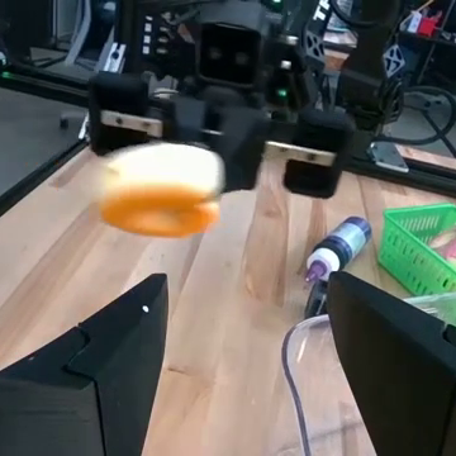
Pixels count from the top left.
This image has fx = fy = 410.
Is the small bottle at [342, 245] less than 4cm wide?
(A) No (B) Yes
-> (B) Yes
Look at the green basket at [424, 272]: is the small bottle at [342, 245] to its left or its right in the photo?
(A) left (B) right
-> (A) left
